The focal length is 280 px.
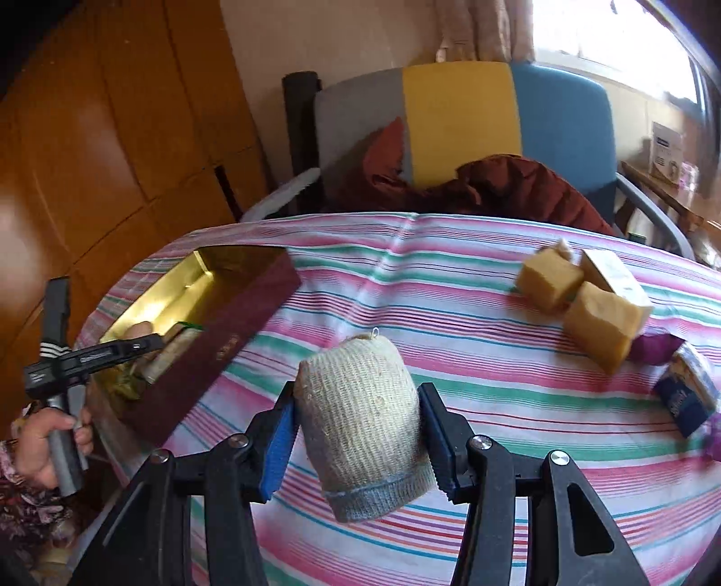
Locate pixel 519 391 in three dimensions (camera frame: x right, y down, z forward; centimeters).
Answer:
(12.7, 6.0, 18.6)

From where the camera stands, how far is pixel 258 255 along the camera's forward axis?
1.224ft

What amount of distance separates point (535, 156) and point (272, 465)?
99.0cm

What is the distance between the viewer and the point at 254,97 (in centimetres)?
106.7

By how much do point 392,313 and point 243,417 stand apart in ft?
0.576

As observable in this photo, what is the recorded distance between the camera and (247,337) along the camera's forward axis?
29.1 cm

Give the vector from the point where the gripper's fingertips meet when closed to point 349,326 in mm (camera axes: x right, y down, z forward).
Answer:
(-10, -25, 152)

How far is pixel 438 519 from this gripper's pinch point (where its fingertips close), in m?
0.103

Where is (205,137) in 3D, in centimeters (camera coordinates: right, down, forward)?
(-70.8, -82.1, 94.0)

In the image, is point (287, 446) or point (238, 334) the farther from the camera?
point (238, 334)

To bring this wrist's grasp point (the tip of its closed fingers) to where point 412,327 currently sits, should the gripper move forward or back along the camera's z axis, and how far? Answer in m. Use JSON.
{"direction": "forward", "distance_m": 0.130}

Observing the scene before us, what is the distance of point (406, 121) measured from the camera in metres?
0.765

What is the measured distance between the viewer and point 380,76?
0.719 m

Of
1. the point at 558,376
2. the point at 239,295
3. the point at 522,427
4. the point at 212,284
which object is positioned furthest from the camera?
the point at 212,284

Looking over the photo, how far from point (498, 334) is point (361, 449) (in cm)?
19.6

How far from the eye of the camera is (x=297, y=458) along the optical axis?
0.608ft

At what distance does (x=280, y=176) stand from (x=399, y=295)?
142.0 cm

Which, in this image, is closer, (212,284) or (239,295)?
(239,295)

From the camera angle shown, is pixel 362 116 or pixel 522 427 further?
pixel 362 116

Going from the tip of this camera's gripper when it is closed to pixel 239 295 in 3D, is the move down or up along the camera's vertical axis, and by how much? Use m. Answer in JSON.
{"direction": "up", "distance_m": 0.056}

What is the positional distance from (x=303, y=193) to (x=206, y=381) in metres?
1.040

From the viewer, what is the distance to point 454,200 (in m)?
0.610

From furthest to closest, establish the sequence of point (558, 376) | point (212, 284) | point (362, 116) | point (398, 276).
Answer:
point (362, 116) → point (212, 284) → point (398, 276) → point (558, 376)

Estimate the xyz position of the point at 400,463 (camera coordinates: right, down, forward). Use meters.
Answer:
(0.015, 0.052, 0.087)

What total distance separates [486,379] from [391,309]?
0.400 feet

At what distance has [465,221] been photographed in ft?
1.302

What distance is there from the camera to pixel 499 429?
6.64 inches
